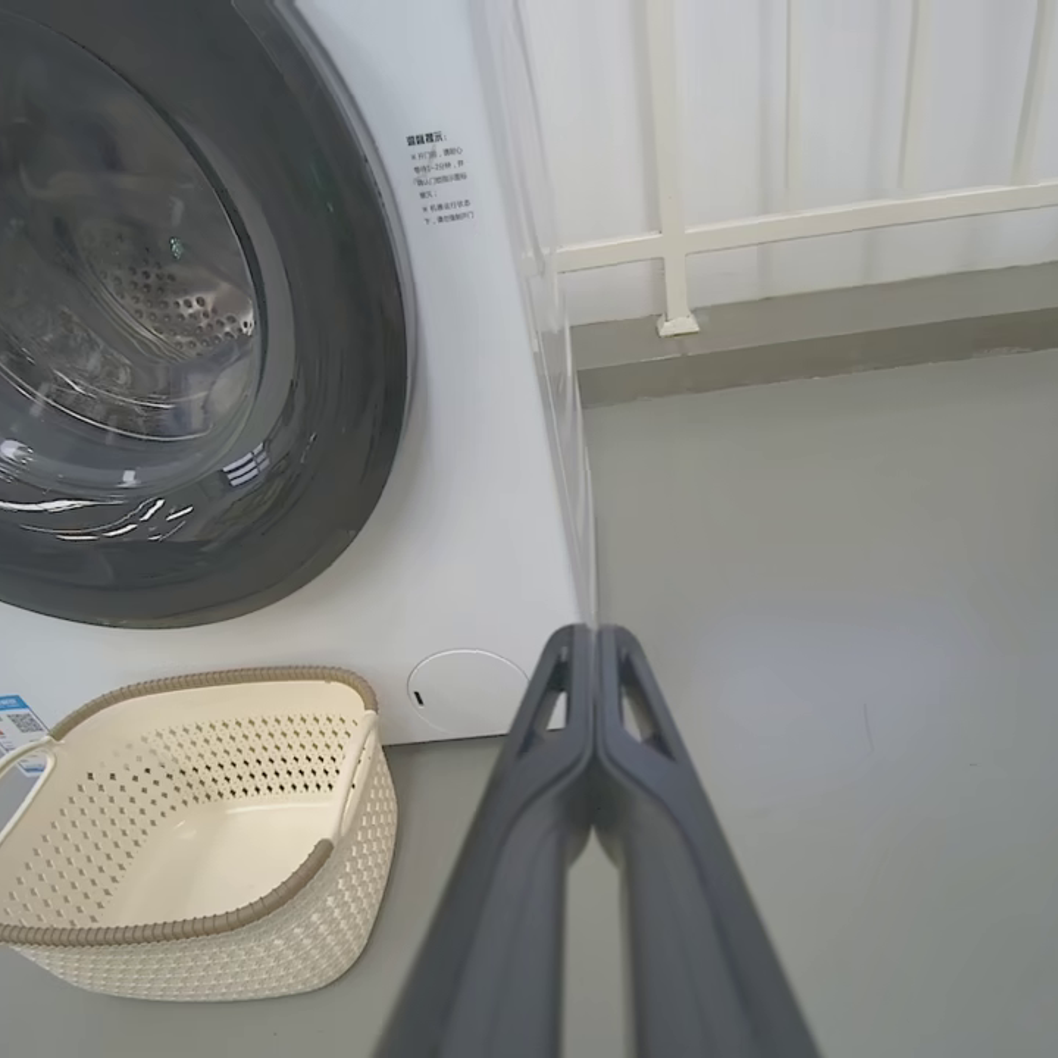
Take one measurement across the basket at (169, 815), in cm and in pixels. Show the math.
Physical size ≈ 23.4 cm
Opposite edges: (169, 679), (169, 999)
Size in the image = 999 − 679 = 320 px
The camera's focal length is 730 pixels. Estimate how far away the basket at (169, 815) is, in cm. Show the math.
Depth = focal length × physical size ÷ size in the image = 730 × 23.4 ÷ 320 = 53.4 cm
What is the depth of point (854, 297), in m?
1.210
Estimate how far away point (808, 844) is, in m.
0.505
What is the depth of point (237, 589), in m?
0.480
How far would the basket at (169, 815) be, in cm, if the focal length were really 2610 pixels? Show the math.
Depth = focal length × physical size ÷ size in the image = 2610 × 23.4 ÷ 320 = 190.9 cm
